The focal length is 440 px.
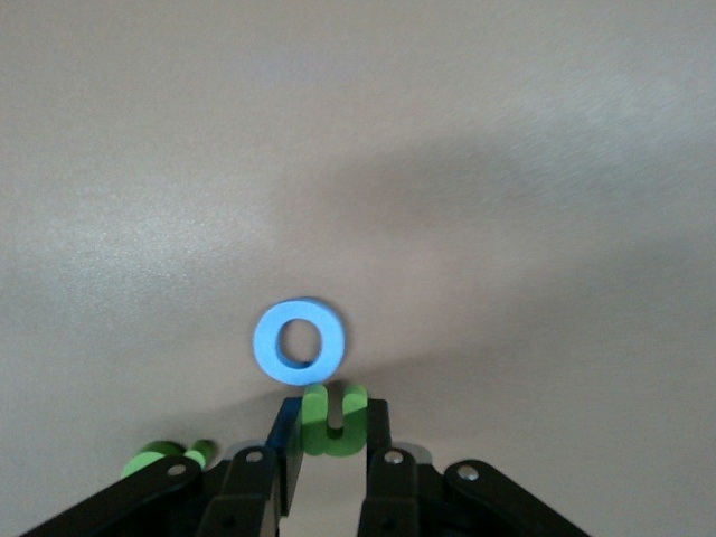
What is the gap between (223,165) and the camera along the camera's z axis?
152mm

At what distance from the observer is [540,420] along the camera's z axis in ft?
0.538

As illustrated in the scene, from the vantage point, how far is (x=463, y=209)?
153 mm

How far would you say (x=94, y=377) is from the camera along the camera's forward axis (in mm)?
162

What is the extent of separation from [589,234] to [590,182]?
0.018 meters

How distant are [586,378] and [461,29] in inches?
5.24

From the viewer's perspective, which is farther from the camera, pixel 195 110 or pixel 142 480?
pixel 195 110

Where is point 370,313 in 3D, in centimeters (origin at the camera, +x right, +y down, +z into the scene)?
(0.3, 1.5, 15.9)

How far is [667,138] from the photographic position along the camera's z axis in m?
0.150

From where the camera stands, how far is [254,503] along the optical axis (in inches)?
3.59

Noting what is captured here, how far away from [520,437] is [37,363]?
0.185m

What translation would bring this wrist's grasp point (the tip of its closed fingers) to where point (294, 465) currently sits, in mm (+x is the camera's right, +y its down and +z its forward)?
(-11, 0, -25)

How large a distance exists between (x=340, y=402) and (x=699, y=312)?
0.137m

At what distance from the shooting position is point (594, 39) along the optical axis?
0.146 m

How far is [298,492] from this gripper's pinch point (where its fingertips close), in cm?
2.8

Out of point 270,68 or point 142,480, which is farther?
point 270,68

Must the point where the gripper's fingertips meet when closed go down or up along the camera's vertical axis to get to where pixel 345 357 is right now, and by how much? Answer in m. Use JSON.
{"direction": "up", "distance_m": 0.031}

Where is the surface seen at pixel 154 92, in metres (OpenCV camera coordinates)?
(-0.071, -0.062, 0.148)

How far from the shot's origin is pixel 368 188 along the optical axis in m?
0.153

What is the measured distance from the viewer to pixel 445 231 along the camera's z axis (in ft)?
0.507

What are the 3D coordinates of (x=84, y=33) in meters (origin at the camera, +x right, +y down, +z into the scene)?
(-0.094, -0.081, 0.146)

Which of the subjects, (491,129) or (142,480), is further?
(491,129)

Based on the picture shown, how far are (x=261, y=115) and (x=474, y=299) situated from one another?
10.0 centimetres

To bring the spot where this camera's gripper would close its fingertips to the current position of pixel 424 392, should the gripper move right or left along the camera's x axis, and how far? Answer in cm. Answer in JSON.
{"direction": "right", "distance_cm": 3.4}

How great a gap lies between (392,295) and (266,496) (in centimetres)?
8.1
